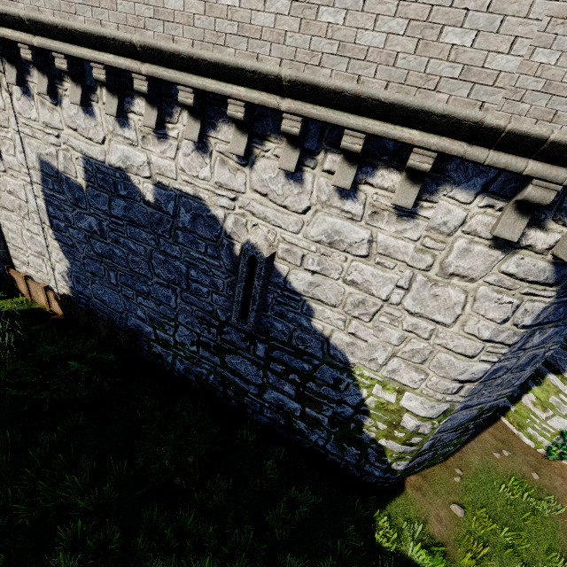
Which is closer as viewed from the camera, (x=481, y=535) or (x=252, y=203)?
(x=252, y=203)

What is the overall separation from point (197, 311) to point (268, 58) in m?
5.73

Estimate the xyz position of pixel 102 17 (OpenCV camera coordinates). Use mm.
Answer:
(-3013, -4428, 4715)

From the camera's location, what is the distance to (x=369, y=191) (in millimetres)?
4699

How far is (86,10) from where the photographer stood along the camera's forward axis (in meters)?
4.77

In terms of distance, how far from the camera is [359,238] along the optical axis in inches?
201

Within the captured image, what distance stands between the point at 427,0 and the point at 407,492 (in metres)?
10.2

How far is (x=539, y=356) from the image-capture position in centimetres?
612

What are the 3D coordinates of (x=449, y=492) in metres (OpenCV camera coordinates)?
(4.72, 5.93, 8.05)

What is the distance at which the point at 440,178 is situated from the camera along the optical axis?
4.24m

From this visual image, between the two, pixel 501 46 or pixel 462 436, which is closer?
pixel 501 46

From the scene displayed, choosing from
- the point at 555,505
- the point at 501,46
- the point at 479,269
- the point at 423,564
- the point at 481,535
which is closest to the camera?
the point at 501,46

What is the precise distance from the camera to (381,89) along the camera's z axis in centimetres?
367

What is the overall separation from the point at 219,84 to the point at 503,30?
3.72 meters

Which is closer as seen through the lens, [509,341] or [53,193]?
[509,341]

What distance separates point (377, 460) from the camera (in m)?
7.29

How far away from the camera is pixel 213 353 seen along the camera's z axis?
8.08m

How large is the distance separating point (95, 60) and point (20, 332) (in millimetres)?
8850

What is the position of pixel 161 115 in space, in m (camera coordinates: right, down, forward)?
(-2.40, -3.30, 5.57)

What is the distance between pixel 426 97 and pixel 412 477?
9.37 m

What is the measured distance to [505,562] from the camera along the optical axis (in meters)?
6.94

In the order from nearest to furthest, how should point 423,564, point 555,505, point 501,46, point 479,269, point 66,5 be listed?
point 501,46 → point 479,269 → point 66,5 → point 423,564 → point 555,505

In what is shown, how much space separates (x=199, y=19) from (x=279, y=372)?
704 centimetres
